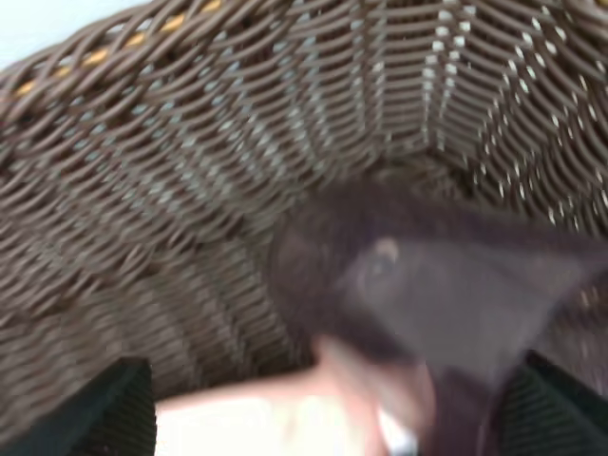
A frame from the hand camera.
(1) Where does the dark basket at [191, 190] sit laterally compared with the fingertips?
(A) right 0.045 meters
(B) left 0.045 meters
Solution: B
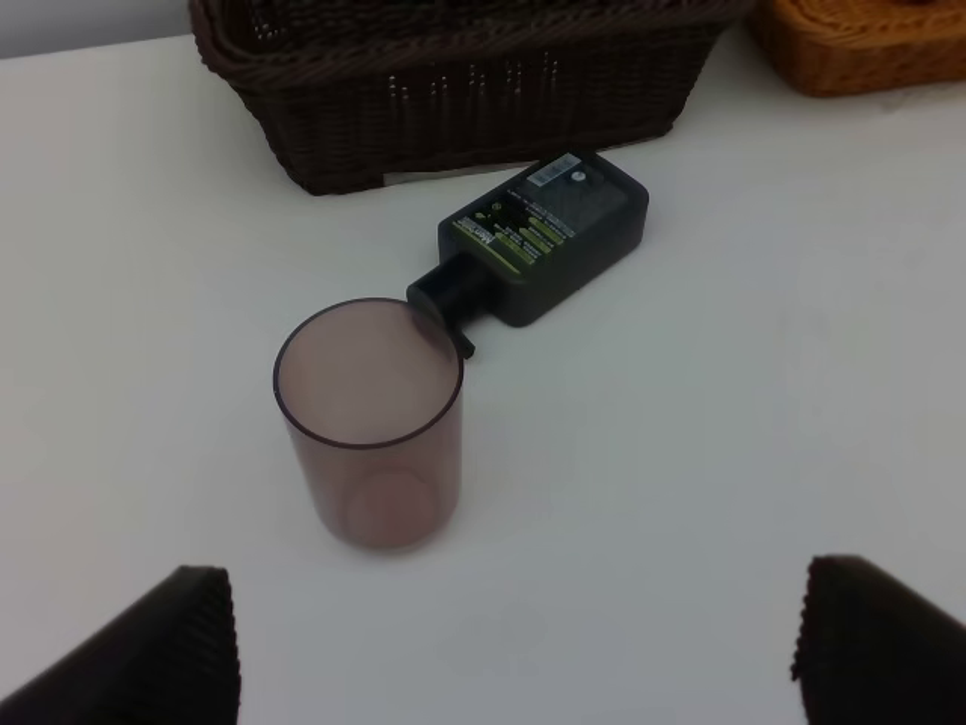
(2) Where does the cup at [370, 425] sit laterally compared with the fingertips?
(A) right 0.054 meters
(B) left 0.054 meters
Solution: B
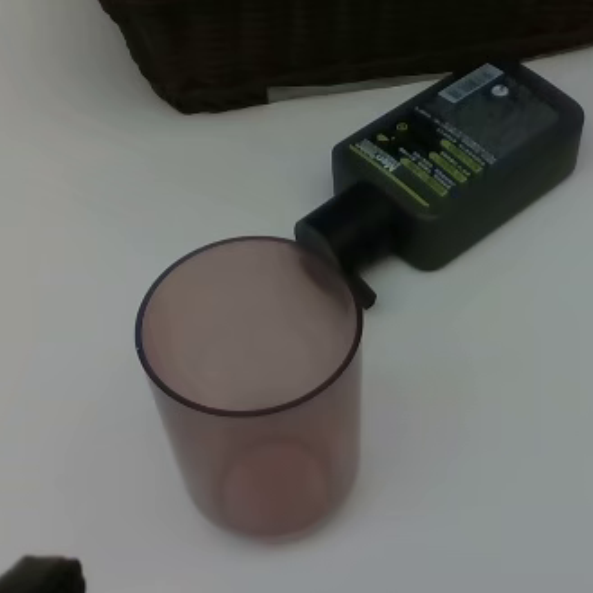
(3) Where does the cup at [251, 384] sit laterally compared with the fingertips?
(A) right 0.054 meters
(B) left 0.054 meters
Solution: B
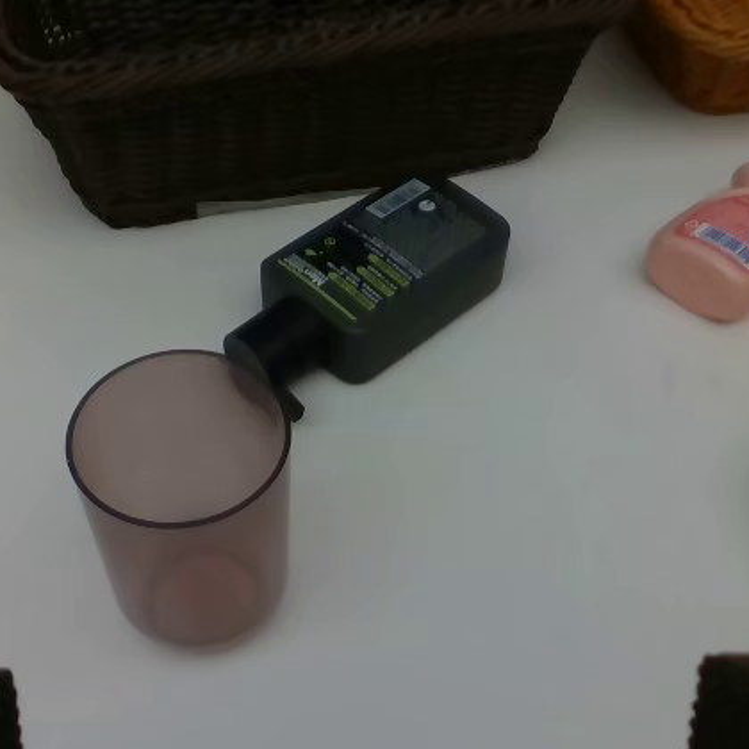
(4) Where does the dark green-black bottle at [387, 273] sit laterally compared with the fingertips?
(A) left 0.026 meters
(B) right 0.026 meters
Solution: B
